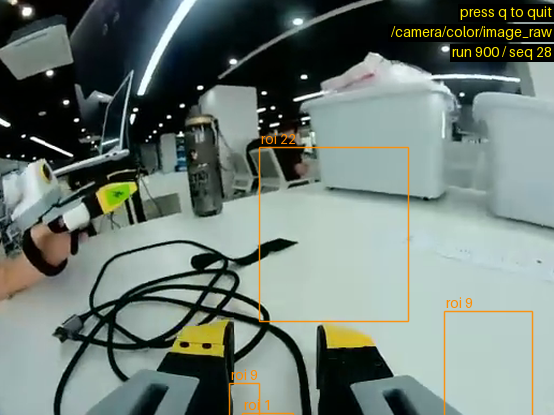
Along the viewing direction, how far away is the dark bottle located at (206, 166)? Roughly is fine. 455 mm
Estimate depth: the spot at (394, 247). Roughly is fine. 252 mm
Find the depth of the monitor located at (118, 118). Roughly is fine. 515 mm
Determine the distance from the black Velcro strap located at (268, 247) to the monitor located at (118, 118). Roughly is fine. 604 mm
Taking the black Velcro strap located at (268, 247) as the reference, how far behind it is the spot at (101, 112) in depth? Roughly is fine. 871 mm
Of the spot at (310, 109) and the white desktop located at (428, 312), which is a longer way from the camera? the spot at (310, 109)
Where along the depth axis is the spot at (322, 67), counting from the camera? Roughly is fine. 3935 mm
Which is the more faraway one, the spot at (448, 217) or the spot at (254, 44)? the spot at (254, 44)
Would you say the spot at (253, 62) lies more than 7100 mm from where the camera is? no
